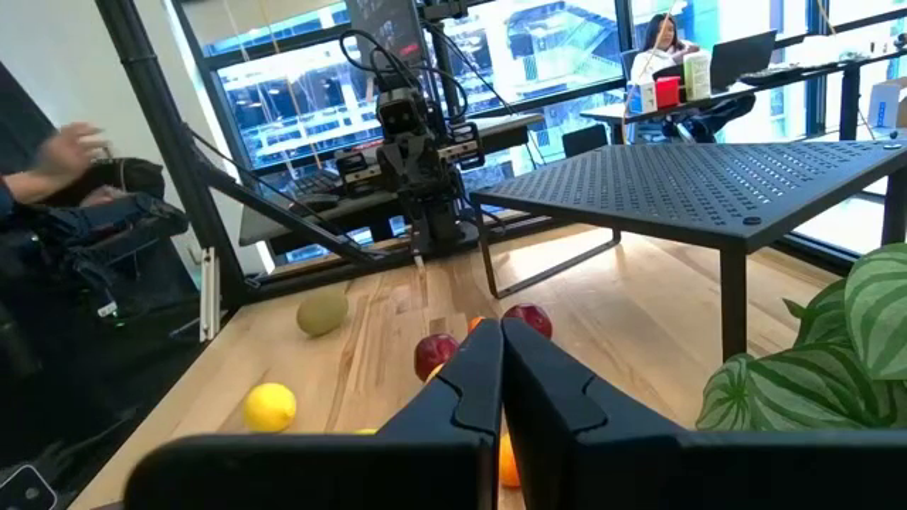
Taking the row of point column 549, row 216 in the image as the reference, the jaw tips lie below it.
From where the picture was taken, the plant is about 20.0cm away.
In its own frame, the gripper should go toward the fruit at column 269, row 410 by 17.8cm to the left and 20.9cm down.
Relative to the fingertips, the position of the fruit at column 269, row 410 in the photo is lower.
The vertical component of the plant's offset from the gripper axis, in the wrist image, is 6.8cm down.
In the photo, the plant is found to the right of the gripper.
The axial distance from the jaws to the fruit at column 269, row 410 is 22.6cm.
